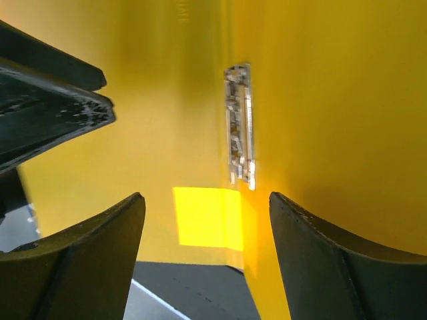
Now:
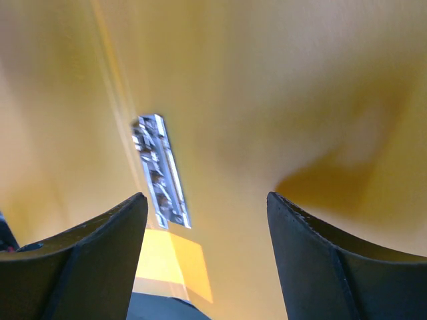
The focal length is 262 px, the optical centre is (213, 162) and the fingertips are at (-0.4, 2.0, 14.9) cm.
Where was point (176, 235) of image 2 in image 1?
[241, 195]
